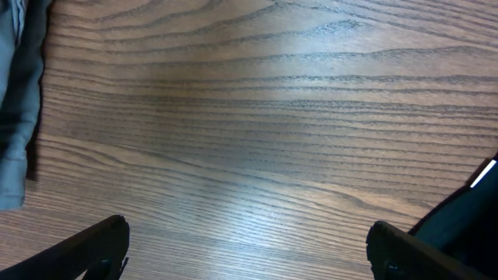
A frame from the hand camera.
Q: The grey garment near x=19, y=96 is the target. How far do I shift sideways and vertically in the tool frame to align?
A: Left 15.9 cm; up 2.3 cm
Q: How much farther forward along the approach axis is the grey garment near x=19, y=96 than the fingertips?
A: 9.8 cm
